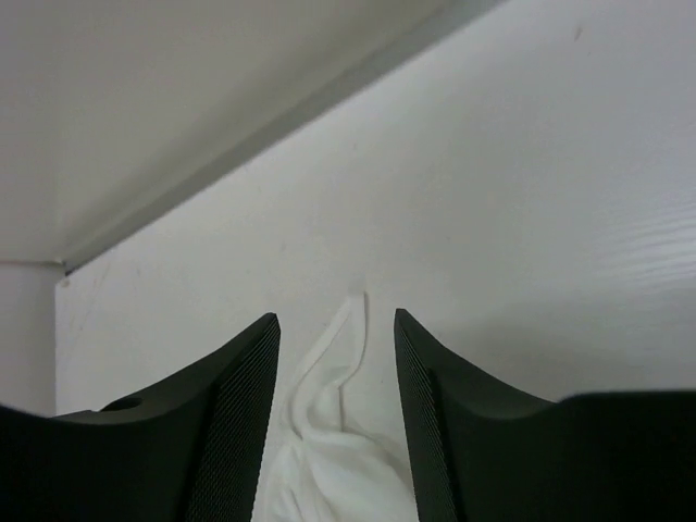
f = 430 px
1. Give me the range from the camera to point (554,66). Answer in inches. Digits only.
8.0
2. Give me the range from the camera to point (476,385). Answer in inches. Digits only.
3.3
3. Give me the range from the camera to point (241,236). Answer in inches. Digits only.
14.1
